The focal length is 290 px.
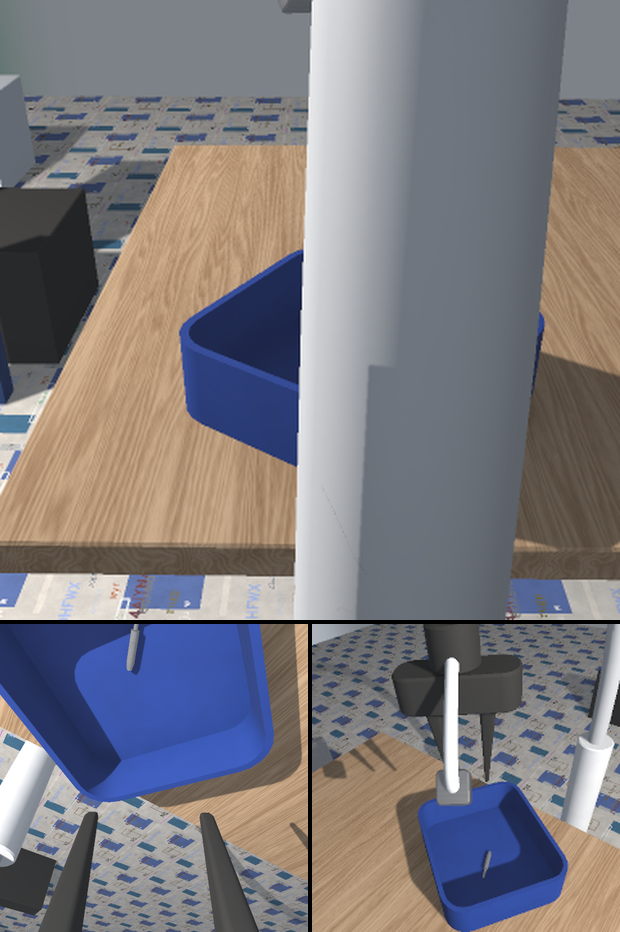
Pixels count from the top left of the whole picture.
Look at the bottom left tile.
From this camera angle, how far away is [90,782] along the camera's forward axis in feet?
1.104

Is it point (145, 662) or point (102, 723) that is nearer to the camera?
point (145, 662)

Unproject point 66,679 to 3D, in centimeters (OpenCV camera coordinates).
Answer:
(-9.2, -10.4, 30.0)

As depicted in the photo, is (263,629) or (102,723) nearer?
(263,629)

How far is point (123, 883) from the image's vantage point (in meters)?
2.664

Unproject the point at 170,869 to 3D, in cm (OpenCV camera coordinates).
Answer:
(13.8, 77.7, 246.2)

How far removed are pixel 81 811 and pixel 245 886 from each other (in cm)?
166.3

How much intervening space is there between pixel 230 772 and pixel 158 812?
65.35 inches

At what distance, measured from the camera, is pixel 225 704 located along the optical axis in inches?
12.46

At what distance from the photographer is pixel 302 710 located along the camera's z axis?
0.323 meters

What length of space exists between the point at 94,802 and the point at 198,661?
168.7 cm

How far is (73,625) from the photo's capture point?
0.264 m

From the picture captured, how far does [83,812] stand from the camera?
196.5cm

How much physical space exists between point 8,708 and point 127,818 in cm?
170.8

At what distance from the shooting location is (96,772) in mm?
354

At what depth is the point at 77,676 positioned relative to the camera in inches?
11.75
